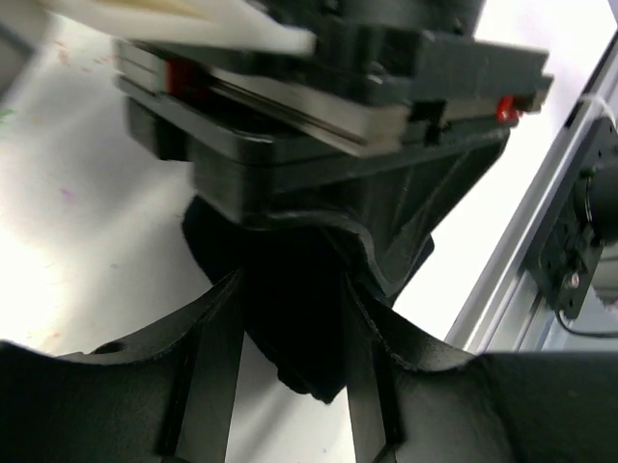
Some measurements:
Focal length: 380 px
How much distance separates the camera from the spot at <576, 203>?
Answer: About 29.7 cm from the camera.
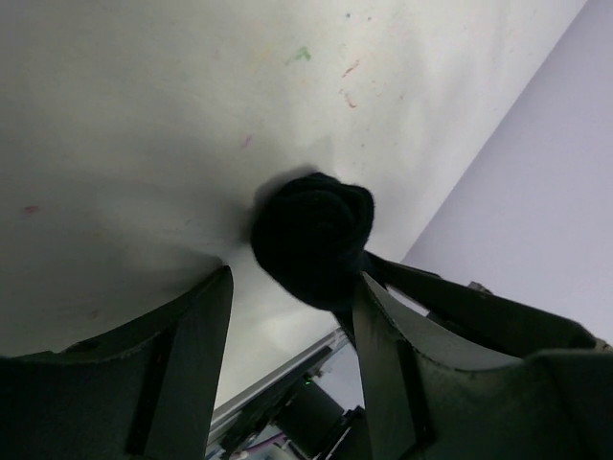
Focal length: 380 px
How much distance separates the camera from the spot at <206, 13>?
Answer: About 7.5 cm from the camera.
